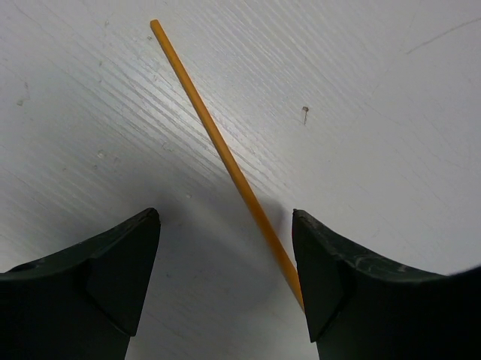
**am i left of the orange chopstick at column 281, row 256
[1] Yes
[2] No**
[1] Yes

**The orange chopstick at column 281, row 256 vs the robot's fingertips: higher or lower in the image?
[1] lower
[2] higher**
[1] lower

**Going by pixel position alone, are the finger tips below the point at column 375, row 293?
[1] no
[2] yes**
[1] no

